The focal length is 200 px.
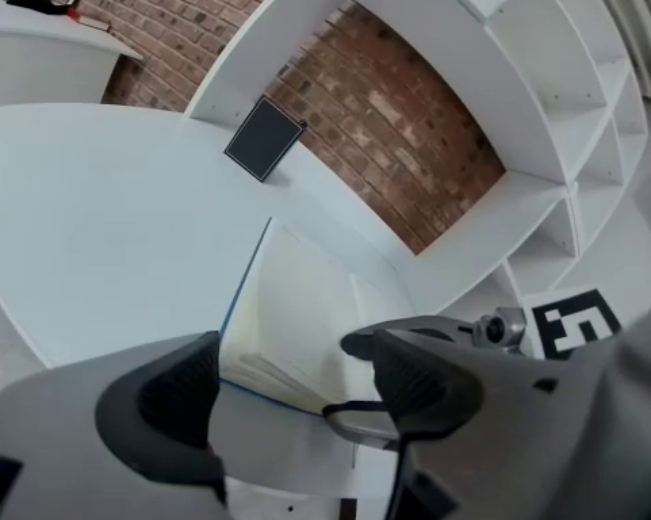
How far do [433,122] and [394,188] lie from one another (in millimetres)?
250

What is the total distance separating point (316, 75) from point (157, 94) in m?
0.599

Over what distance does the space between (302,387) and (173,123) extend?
15.10 inches

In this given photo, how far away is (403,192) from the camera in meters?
0.647

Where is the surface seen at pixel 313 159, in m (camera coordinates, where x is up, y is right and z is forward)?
(0.280, -0.029, 0.525)

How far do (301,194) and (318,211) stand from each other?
0.059 m

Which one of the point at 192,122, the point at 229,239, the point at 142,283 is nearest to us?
the point at 142,283

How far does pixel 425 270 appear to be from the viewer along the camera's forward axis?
60.7 cm

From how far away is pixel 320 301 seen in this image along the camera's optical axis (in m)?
0.225

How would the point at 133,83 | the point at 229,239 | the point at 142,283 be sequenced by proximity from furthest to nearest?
the point at 133,83 > the point at 229,239 > the point at 142,283

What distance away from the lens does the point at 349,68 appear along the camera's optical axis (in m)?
0.453

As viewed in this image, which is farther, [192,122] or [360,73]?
[360,73]

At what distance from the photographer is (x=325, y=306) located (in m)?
0.226

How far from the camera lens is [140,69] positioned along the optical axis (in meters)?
0.383

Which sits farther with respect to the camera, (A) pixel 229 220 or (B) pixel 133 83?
(B) pixel 133 83

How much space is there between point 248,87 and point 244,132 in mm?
226

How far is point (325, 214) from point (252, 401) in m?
0.437

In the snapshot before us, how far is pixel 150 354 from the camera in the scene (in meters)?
0.052

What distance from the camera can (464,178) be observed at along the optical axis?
61.1 centimetres

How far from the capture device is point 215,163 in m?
0.252

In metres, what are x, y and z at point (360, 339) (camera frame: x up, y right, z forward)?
(-0.072, 0.032, 0.183)

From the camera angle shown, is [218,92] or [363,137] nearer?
[218,92]

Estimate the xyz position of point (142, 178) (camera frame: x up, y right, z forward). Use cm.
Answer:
(7.1, -16.5, 13.2)
